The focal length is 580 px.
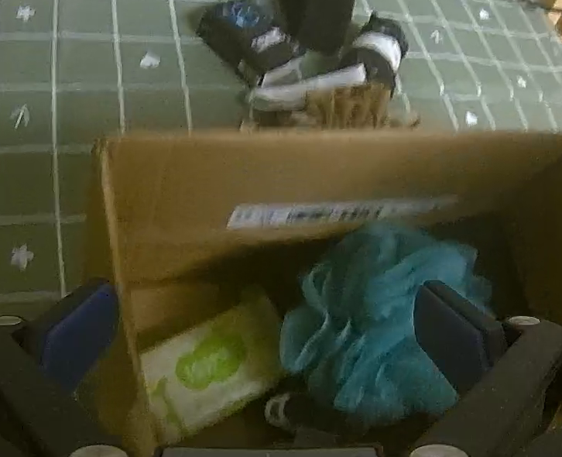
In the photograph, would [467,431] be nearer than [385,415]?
Yes

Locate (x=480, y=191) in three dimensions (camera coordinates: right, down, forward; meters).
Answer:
(0.111, -0.019, 0.307)

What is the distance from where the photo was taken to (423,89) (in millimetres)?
498

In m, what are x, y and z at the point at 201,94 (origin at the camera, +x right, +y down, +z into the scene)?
(-0.058, -0.097, 0.412)

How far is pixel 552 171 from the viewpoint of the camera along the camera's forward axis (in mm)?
307

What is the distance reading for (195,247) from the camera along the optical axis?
0.275 meters

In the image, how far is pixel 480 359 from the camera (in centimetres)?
10.6

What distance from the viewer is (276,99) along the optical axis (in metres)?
0.413

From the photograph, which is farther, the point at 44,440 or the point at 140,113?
the point at 140,113

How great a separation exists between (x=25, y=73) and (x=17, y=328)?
32.3 centimetres

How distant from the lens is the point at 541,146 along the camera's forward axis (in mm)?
281

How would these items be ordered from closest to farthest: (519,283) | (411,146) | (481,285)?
(411,146), (481,285), (519,283)

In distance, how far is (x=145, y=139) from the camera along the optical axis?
0.192 metres

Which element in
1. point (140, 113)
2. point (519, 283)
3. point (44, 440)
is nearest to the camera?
point (44, 440)

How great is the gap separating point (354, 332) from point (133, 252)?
109mm

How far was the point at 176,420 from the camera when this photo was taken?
11.35 inches

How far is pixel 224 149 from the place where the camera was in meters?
0.210

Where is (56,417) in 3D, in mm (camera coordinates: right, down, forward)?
(-30, 26, 71)

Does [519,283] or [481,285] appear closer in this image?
[481,285]

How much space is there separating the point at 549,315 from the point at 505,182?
0.286 ft

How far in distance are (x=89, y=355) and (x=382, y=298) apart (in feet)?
0.540

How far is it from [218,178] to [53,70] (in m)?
0.225

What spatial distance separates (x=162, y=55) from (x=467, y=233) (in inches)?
10.02
